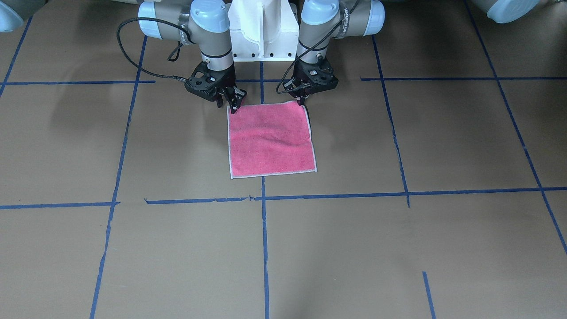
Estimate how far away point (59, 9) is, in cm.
108.0
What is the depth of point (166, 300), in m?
0.724
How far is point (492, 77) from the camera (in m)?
1.045
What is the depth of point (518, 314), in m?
0.747
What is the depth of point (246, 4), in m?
0.922
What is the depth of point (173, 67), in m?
1.005
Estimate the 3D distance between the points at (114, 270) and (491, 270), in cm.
94.5
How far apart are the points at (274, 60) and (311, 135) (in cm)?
30.1
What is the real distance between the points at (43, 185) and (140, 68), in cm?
44.2
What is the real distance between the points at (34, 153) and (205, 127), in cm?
47.2
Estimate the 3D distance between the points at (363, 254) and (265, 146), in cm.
39.8
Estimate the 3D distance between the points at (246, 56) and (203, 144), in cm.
34.0
